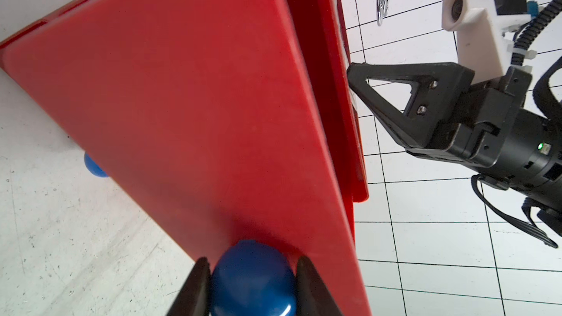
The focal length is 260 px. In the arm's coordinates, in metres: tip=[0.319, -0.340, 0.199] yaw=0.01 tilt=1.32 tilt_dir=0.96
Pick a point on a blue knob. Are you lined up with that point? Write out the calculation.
Blue knob: pixel (252, 280)
Spot straight below the gripper: (244, 267)
Offset right in the image ≈ -0.011 m, ignoring height (the point only appears right of the landing spot because of the viewpoint)
Offset up in the image ≈ -0.003 m
Image right, in the arm's axes = (cos(yaw), sin(yaw)) = (cos(0.01), sin(0.01)) = (1.000, 0.010)
Image up, in the arm's axes = (-sin(yaw), cos(yaw)) = (-0.010, 1.000)
Move = offset right × image right + offset up × image up = -0.011 × (1.000, 0.010) + (-0.003) × (-0.010, 1.000) = (-0.011, -0.003) m
Goal = tip + move = (0.319, -0.340) + (-0.011, -0.003) = (0.308, -0.343) m
Distance to move = √((-0.011)² + (-0.003)²) = 0.011 m
Lined up (within 0.02 m)? 0.011 < 0.02, so yes
